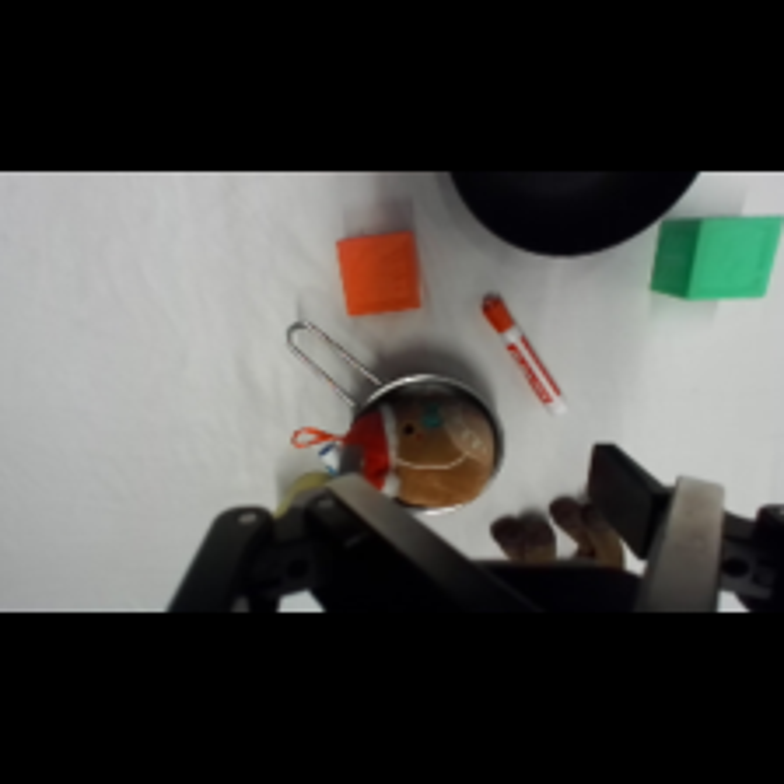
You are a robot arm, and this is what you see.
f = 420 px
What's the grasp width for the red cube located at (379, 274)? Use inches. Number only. 2.2
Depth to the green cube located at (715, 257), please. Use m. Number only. 0.287
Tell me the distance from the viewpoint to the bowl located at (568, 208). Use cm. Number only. 32.4
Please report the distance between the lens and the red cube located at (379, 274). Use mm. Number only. 309
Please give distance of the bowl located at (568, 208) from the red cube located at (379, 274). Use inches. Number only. 6.1
